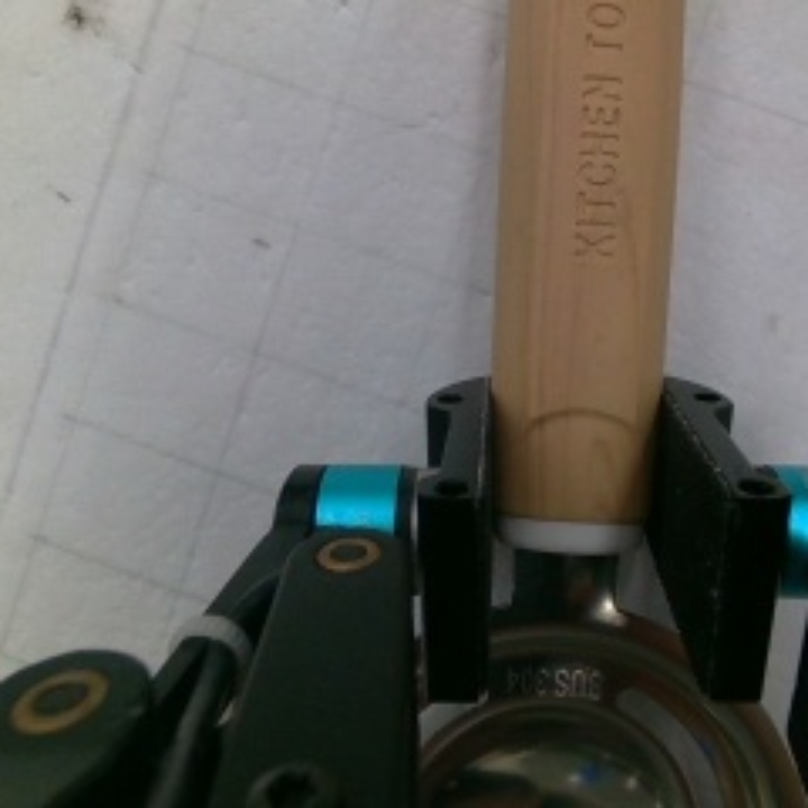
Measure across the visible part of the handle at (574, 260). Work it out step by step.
Real span: about 1.9 cm
Edges: (497, 256), (669, 267)
Span in the image = sqrt((669 - 497)^2 + (267 - 256)^2) = 172 px
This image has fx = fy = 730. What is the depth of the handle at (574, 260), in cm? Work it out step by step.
Distance from the camera = focal length * real span / span in the image = 730 * 1.9 / 172 = 8.1 cm
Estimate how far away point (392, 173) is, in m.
0.11
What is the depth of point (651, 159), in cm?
8.0
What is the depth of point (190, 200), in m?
0.11
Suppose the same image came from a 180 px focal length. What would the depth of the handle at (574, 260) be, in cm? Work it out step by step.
Distance from the camera = focal length * real span / span in the image = 180 * 1.9 / 172 = 2.0 cm
